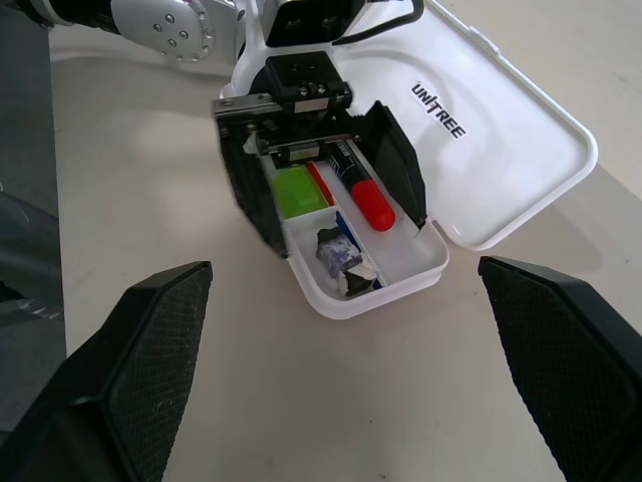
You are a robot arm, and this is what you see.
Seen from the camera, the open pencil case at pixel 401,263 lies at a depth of 9.3 inches.
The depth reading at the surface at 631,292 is 9.2 inches.
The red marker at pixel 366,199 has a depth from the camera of 9.6 inches.
